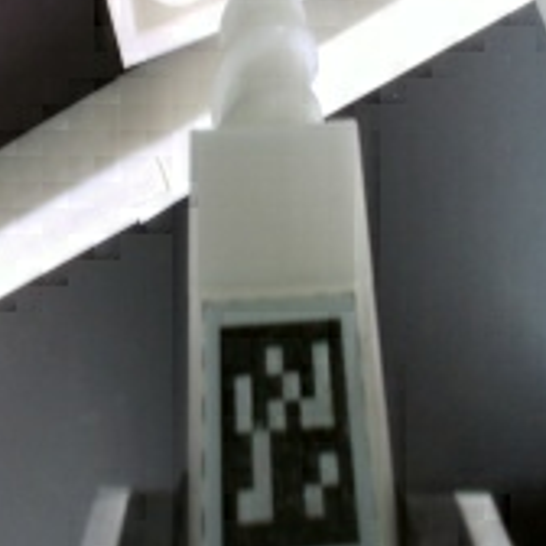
Q: depth check: the leg @ (277, 320) vs the surface at (125, 482), which is farther
Tell me briefly.
A: The surface at (125, 482), it's more distant.
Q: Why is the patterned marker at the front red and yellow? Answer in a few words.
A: It isn't; it's black and pale grey
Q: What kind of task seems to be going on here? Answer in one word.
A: Assembly
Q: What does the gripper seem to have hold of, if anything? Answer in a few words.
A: A white post with a ridged end
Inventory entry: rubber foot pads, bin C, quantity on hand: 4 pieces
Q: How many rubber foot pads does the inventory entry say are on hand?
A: The entry lists 4 pieces on hand.
Q: please estimate depth for the surface at (443, 199)
Tell me briefly.
A: 28.5 centimetres from the camera.
